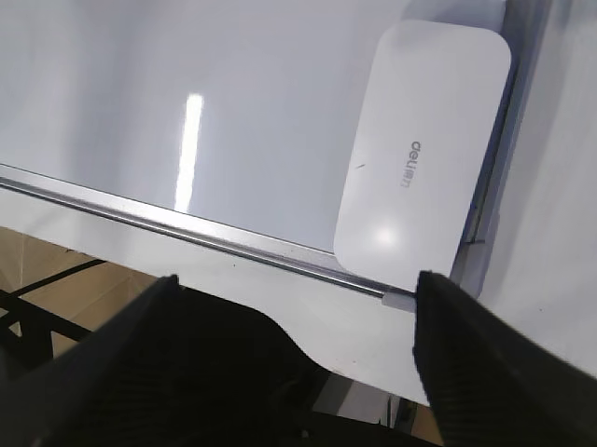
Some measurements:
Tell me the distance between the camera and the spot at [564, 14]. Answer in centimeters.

22.9 cm

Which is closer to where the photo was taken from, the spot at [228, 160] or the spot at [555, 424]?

the spot at [555, 424]

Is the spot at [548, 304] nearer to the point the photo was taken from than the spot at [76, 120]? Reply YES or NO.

YES

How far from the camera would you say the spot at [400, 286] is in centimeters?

24.2 cm

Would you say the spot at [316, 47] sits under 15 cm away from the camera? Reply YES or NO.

NO

